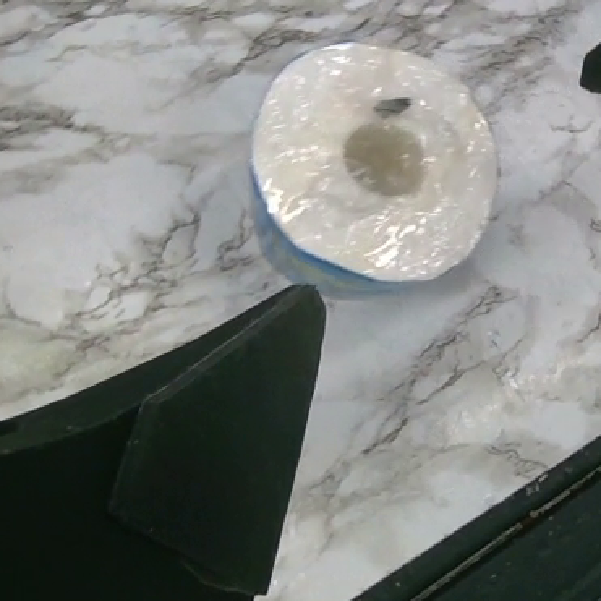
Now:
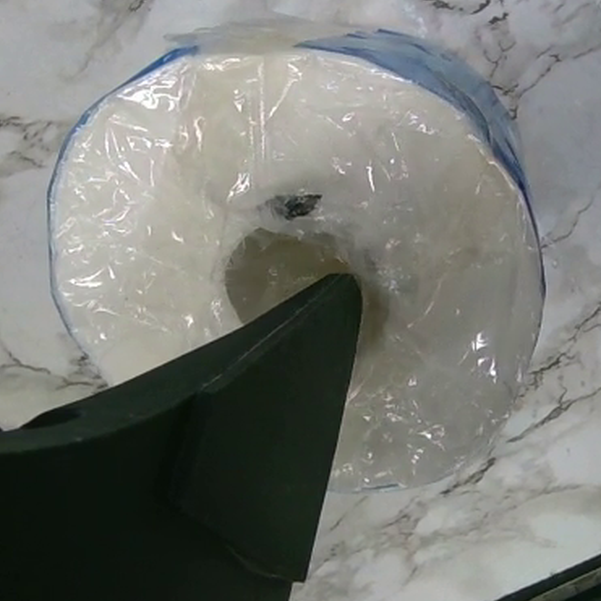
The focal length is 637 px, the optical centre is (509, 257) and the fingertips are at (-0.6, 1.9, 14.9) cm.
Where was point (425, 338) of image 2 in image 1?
[445, 189]
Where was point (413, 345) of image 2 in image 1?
[439, 191]
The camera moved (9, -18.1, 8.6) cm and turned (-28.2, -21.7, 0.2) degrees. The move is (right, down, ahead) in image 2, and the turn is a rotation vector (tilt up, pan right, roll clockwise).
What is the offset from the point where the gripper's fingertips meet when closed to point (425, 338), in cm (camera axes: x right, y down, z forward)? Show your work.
Match in image 1: (445, 189)
Lens distortion: small
Without the rotation = (445, 189) rotated by (28.2, 21.7, -0.2) degrees = (709, -193)
Parallax in y = -193 - 338 = -531 px
Pixels from centre = -193 - 257 = -450 px
Depth = (focal length × move down - pixels from centre × move ahead) / parallax = (637 × (-18.1) - (-450) × 8.6) / (-531) = (-11529.7 - (-3870)) / (-531) = -7659.7 / (-531) = 14.4 cm
Right of the camera = (x - centre x) × depth / focal length = (425 - 509) × 14.4 / 637 = -1.9 cm
Down from the camera = (y - centre y) × depth / focal length = (338 - 257) × 14.4 / 637 = 1.8 cm
From the fingertips = (right, down, depth) - fingertips = (-1.9, 1.8, 14.4) - (-0.6, 1.9, 14.9) = (-1.3, -0.1, -0.5) cm
Between the fingers? yes
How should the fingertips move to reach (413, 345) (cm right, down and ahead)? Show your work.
Match in image 1: (439, 191)
Lens distortion: small
Without the rotation = (439, 191) rotated by (28.2, 21.7, -0.2) degrees = (701, -189)
Parallax in y = -189 - 345 = -534 px
Pixels from centre = -189 - 257 = -446 px
Depth = (focal length × move down - pixels from centre × move ahead) / parallax = (637 × (-18.1) - (-446) × 8.6) / (-534) = (-11529.7 - (-3835.6)) / (-534) = -7694.1 / (-534) = 14.4 cm
Right of the camera = (x - centre x) × depth / focal length = (413 - 509) × 14.4 / 637 = -2.2 cm
Down from the camera = (y - centre y) × depth / focal length = (345 - 257) × 14.4 / 637 = 2.0 cm
From the fingertips = (right, down, depth) - fingertips = (-2.2, 2.0, 14.4) - (-0.6, 1.9, 14.9) = (-1.6, 0.1, -0.5) cm
Between the fingers? yes
